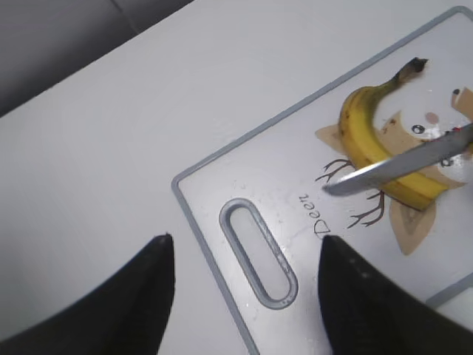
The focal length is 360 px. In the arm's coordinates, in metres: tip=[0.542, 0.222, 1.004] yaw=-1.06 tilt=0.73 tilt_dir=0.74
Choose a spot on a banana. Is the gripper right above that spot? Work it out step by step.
Banana: at (361, 124)
Going straight down, the gripper lands at: (289, 288)
Gap right in the image: about 0.073 m
Gap up in the image: about 0.143 m
Image right, in the arm's axes = (cos(yaw), sin(yaw)) = (cos(-1.06), sin(-1.06)) = (0.489, -0.872)
Image up, in the arm's axes = (-sin(yaw), cos(yaw)) = (0.872, 0.489)
Move = gap right * image right + gap up * image up = 0.073 * (0.489, -0.872) + 0.143 * (0.872, 0.489) = (0.160, 0.006) m
Target = tip + move = (0.542, 0.222) + (0.160, 0.006) = (0.702, 0.228) m
Distance to move = sqrt(0.160^2 + 0.006^2) = 0.160 m
Lined up (within 0.02 m)? 0.160 >= 0.02, so no
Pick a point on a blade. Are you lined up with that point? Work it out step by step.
Blade: at (403, 165)
Going straight down, the gripper lands at: (289, 288)
Gap right in the image: about 0.104 m
Gap up in the image: about 0.102 m
Image right, in the arm's axes = (cos(yaw), sin(yaw)) = (cos(-1.06), sin(-1.06)) = (0.489, -0.872)
Image up, in the arm's axes = (-sin(yaw), cos(yaw)) = (0.872, 0.489)
Move = gap right * image right + gap up * image up = 0.104 * (0.489, -0.872) + 0.102 * (0.872, 0.489) = (0.140, -0.041) m
Target = tip + move = (0.542, 0.222) + (0.140, -0.041) = (0.682, 0.181) m
Distance to move = sqrt(0.140^2 + (-0.041)^2) = 0.146 m
Lined up (within 0.02 m)? 0.146 >= 0.02, so no
